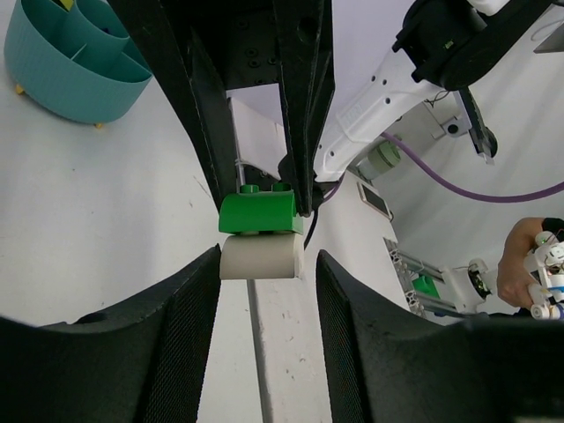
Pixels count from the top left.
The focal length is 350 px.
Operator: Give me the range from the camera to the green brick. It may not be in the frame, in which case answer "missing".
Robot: 0.145m
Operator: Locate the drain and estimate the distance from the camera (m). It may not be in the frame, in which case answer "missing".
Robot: missing
